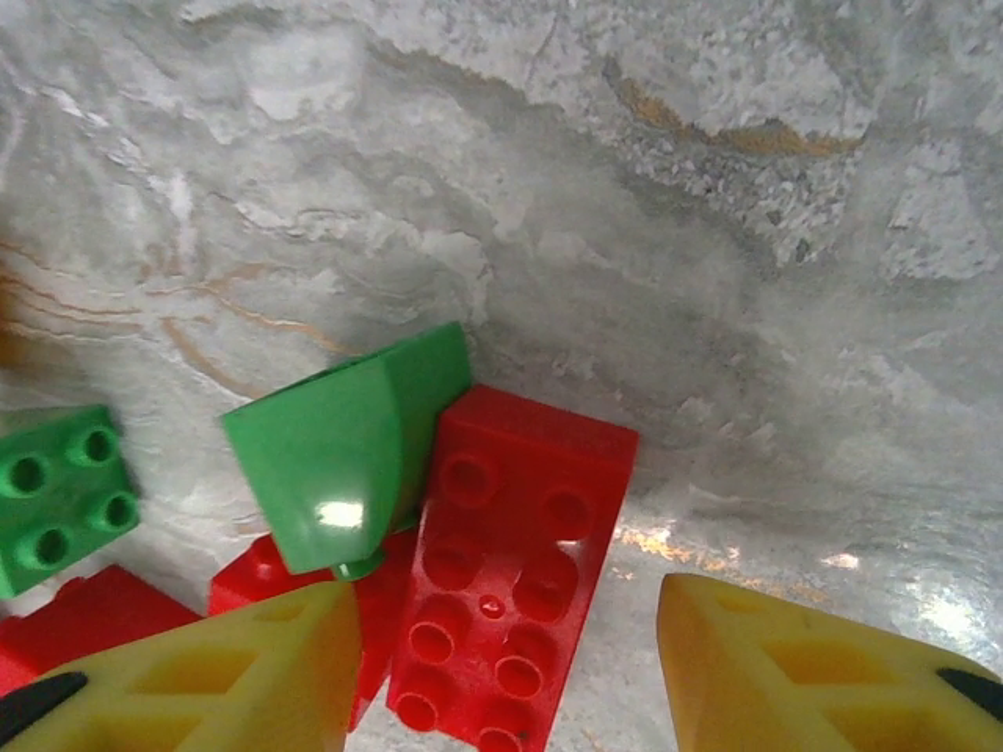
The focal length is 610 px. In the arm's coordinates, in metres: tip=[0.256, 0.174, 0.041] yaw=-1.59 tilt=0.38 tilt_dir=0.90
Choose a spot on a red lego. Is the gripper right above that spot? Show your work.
Red lego: pixel (256, 575)
Going straight down, the gripper lands at: (524, 581)
Offset right in the image ≈ -0.046 m
Offset up in the image ≈ -0.002 m
Image right, in the arm's axes = (cos(yaw), sin(yaw)) = (cos(-1.59), sin(-1.59)) = (-0.019, -1.000)
Image up, in the arm's axes = (-sin(yaw), cos(yaw)) = (1.000, -0.019)
Move = offset right × image right + offset up × image up = -0.046 × (-0.019, -1.000) + (-0.002) × (1.000, -0.019) = (-0.001, 0.046) m
Target = tip + move = (0.256, 0.174) + (-0.001, 0.046) = (0.255, 0.220) m
Distance to move = √((-0.001)² + 0.046²) = 0.046 m
Lined up (within 0.02 m)? 0.046 ≥ 0.02, so no
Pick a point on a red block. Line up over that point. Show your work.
Red block: pixel (530, 477)
Going straight down, the gripper lands at: (524, 581)
Offset right in the image ≈ 0.002 m
Offset up in the image ≈ 0.018 m
Image right, in the arm's axes = (cos(yaw), sin(yaw)) = (cos(-1.59), sin(-1.59)) = (-0.019, -1.000)
Image up, in the arm's axes = (-sin(yaw), cos(yaw)) = (1.000, -0.019)
Move = offset right × image right + offset up × image up = 0.002 × (-0.019, -1.000) + 0.018 × (1.000, -0.019) = (0.018, -0.002) m
Target = tip + move = (0.256, 0.174) + (0.018, -0.002) = (0.274, 0.172) m
Distance to move = √(0.018² + (-0.002)²) = 0.018 m
Already lined up (within 0.02 m)? 0.018 < 0.02, so yes
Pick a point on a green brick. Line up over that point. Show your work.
Green brick: pixel (68, 497)
Going straight down, the gripper lands at: (524, 581)
Offset right in the image ≈ -0.103 m
Offset up in the image ≈ 0.002 m
Image right, in the arm's axes = (cos(yaw), sin(yaw)) = (cos(-1.59), sin(-1.59)) = (-0.019, -1.000)
Image up, in the arm's axes = (-sin(yaw), cos(yaw)) = (1.000, -0.019)
Move = offset right × image right + offset up × image up = -0.103 × (-0.019, -1.000) + 0.002 × (1.000, -0.019) = (0.004, 0.103) m
Target = tip + move = (0.256, 0.174) + (0.004, 0.103) = (0.260, 0.277) m
Distance to move = √(0.004² + 0.103²) = 0.103 m
Already lined up (within 0.02 m)? 0.103 ≥ 0.02, so no
